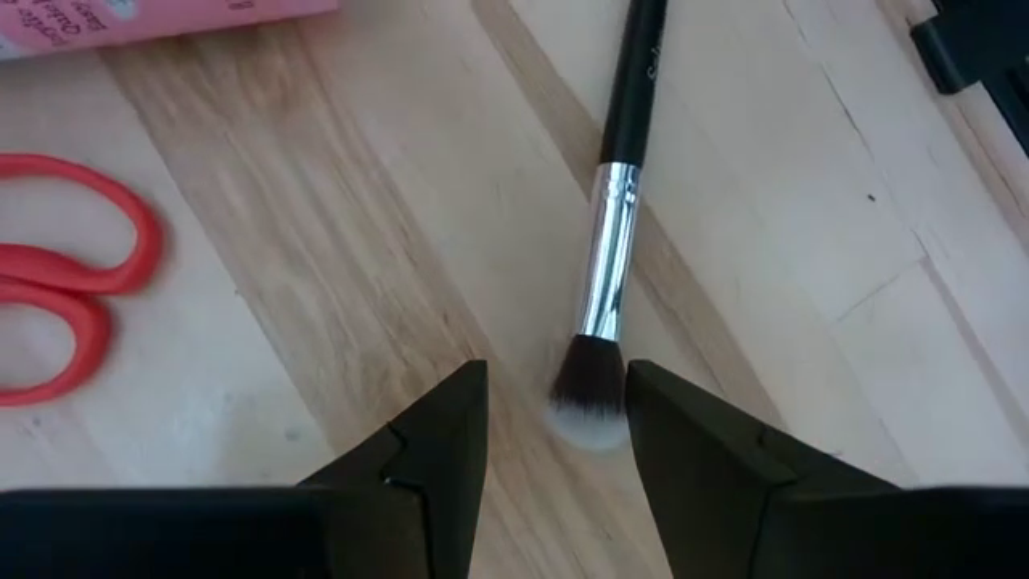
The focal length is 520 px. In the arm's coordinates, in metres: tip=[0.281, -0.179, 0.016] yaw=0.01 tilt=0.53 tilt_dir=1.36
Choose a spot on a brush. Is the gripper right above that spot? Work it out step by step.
Brush: at (587, 393)
Spot straight below the gripper: (542, 385)
Offset right in the image ~ 0.012 m
Offset up in the image ~ -0.002 m
Image right, in the arm's axes = (cos(yaw), sin(yaw)) = (cos(0.01), sin(0.01)) = (1.000, 0.010)
Image up, in the arm's axes = (-sin(yaw), cos(yaw)) = (-0.010, 1.000)
Move = offset right * image right + offset up * image up = 0.012 * (1.000, 0.010) + (-0.002) * (-0.010, 1.000) = (0.012, -0.002) m
Goal = tip + move = (0.281, -0.179) + (0.012, -0.002) = (0.293, -0.181) m
Distance to move = sqrt(0.012**2 + (-0.002)**2) = 0.012 m
Lined up (within 0.02 m)? 0.012 < 0.02, so yes
